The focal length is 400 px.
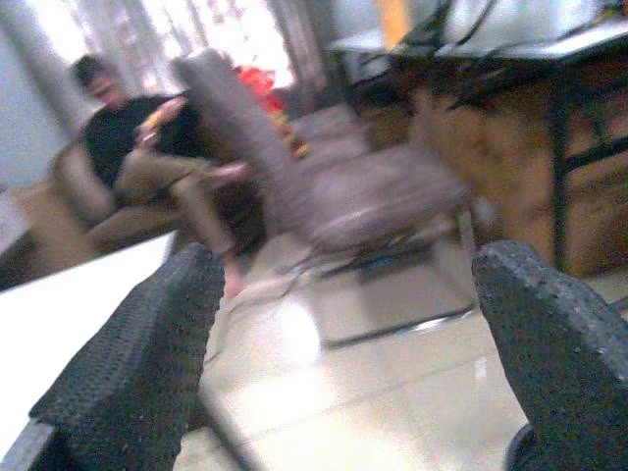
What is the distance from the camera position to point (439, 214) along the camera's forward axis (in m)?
0.951

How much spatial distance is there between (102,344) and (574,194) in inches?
42.33

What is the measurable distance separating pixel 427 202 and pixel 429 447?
0.546m

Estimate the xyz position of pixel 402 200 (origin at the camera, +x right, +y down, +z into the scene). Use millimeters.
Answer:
(200, -88, 947)

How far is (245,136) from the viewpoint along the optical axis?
0.877 m

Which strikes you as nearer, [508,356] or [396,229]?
[508,356]

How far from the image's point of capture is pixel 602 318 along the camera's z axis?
0.209 ft

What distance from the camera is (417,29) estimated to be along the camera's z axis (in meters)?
1.040

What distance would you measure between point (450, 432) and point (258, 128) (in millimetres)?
811

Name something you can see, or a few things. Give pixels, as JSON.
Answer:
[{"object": "person", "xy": [147, 158]}]

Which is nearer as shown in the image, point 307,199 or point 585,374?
point 585,374

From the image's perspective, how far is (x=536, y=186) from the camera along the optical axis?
92.7 cm

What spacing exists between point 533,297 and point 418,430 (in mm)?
954

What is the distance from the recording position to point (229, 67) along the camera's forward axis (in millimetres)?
1038

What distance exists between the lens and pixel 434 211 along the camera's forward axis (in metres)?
0.943

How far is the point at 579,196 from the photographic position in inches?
36.66

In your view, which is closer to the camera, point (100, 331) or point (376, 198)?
point (100, 331)

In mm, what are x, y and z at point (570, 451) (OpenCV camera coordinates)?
(43, 36, 68)
